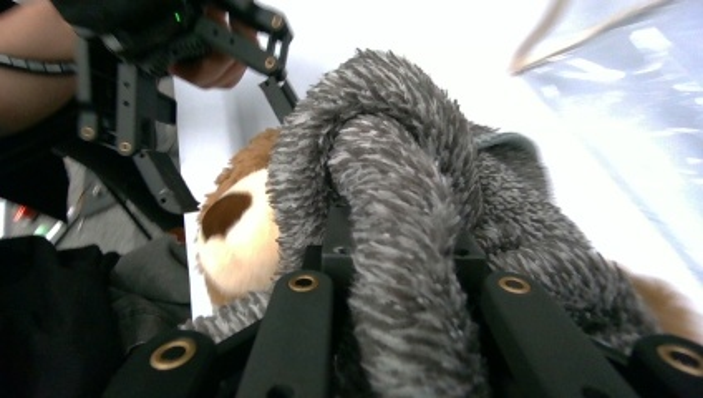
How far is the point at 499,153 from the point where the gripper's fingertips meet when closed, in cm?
4.8

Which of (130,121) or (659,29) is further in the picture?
(659,29)

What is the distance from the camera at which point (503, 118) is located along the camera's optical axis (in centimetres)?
27.9

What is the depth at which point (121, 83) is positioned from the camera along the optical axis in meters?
0.194

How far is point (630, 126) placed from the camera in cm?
24.9

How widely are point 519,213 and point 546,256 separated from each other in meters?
0.018

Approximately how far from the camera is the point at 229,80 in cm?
24.4

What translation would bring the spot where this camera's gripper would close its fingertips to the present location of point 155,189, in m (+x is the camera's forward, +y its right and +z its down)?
(0.083, -0.116, -0.011)

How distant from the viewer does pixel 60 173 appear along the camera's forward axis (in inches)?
43.85

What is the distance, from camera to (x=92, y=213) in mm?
1295

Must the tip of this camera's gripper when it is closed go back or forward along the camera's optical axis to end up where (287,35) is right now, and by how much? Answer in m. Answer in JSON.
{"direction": "forward", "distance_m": 0.087}

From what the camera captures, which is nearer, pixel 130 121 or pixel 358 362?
pixel 358 362

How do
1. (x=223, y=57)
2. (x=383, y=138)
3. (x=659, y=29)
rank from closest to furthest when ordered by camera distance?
(x=383, y=138)
(x=223, y=57)
(x=659, y=29)

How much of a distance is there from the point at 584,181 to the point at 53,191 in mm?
1340

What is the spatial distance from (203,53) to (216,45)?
0.019 meters

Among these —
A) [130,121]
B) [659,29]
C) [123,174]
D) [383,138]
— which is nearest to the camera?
[383,138]

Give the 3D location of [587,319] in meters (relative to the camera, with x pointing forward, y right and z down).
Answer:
(0.086, 0.057, 0.029)

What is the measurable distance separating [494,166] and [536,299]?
60 mm

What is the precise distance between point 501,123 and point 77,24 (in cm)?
27.5

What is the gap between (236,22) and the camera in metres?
0.202

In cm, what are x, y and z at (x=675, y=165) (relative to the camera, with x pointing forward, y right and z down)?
(22.9, 20.7, -2.2)

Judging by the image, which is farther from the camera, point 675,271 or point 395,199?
point 675,271

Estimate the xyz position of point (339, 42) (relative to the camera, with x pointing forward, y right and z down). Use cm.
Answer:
(37.4, -1.3, -16.3)

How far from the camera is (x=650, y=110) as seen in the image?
25.2cm

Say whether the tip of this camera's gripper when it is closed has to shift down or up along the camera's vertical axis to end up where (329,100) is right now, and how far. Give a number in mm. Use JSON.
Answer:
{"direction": "up", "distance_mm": 32}

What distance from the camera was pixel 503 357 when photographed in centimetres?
6.3

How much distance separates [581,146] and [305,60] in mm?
263
